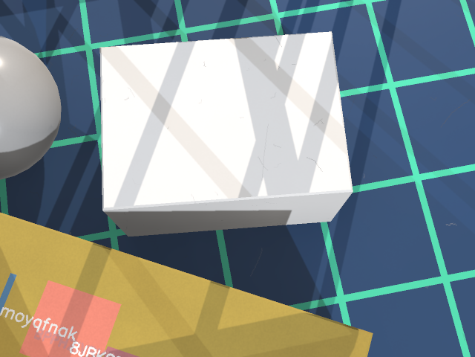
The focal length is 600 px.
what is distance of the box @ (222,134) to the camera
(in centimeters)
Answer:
24.4 cm
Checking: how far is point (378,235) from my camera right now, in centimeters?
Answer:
29.3 cm
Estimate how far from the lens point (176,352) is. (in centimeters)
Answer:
21.2 cm
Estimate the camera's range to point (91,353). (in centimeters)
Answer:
21.2 cm
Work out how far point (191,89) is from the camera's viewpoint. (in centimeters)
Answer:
24.9 cm
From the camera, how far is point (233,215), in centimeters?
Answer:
26.3 cm
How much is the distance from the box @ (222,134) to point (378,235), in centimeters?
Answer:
10.1 cm
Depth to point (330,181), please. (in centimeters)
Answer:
23.8 cm
